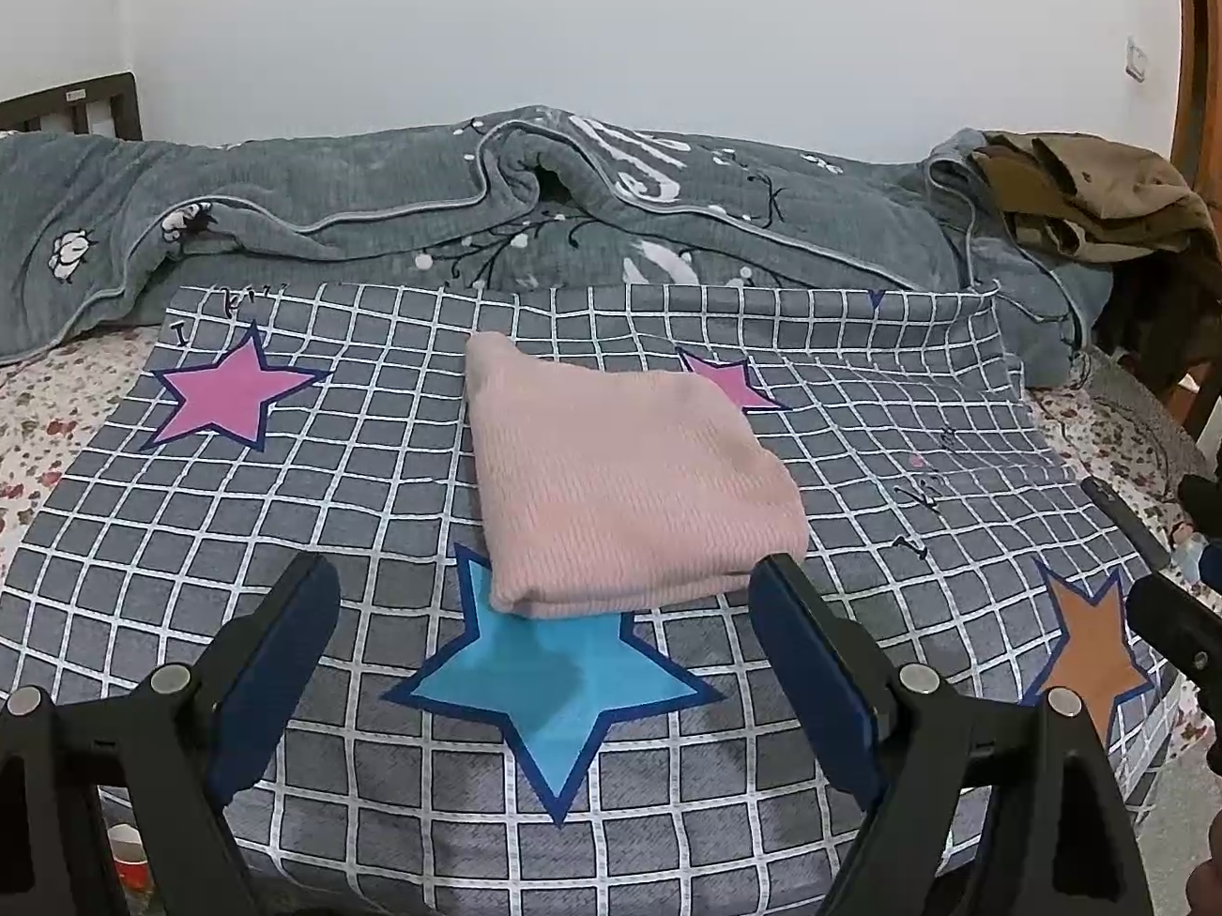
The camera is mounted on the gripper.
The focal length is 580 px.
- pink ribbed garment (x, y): 629,480
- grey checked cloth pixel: 272,503
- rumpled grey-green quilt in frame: Yes.
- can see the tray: No.
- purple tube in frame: No.
